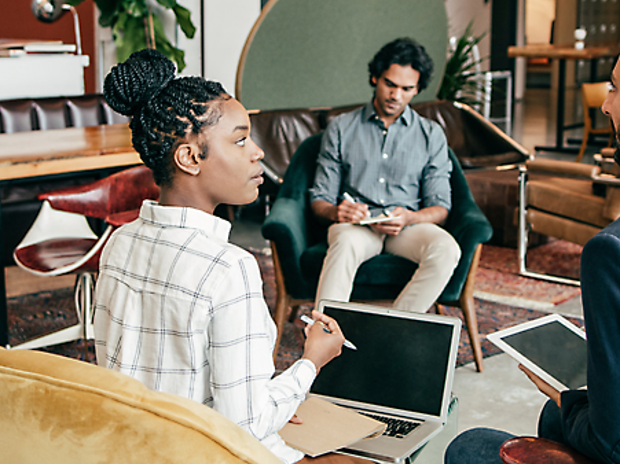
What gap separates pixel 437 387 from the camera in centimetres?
204

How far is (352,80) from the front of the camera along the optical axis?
20.7ft

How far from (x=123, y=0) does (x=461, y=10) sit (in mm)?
8110

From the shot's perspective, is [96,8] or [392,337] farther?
[96,8]

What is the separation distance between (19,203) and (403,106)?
222cm

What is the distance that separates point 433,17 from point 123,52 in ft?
7.71

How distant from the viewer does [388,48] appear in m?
3.53

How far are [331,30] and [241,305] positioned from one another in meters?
4.87

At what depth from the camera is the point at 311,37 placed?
234 inches

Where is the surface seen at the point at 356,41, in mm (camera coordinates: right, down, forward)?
(302, -1228, 6269)

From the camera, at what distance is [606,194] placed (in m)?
4.53

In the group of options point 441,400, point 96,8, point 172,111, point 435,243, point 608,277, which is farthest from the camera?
point 96,8

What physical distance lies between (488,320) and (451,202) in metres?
0.68

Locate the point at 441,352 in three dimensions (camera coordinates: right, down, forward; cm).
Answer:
(28, 25, 205)

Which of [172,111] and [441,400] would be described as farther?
[441,400]

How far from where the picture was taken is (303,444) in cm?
161

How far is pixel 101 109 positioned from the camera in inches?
208

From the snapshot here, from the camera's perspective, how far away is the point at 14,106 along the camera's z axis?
4.97m

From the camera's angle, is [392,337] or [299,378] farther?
[392,337]

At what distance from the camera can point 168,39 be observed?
18.7ft

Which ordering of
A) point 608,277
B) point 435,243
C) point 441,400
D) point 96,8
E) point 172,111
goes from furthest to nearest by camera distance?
point 96,8, point 435,243, point 441,400, point 172,111, point 608,277

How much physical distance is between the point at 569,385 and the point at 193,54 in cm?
457

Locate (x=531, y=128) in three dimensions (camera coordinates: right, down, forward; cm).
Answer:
(252, -118, 1105)
